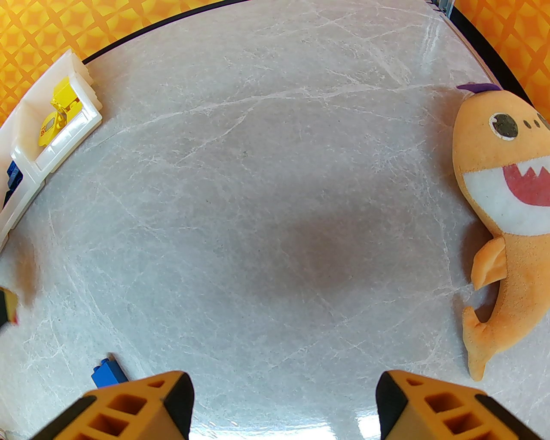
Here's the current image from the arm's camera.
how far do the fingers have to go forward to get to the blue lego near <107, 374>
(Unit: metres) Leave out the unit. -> 0.06
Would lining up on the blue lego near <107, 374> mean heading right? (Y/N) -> N
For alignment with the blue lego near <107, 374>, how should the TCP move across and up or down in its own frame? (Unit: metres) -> left: 0.16 and down: 0.12
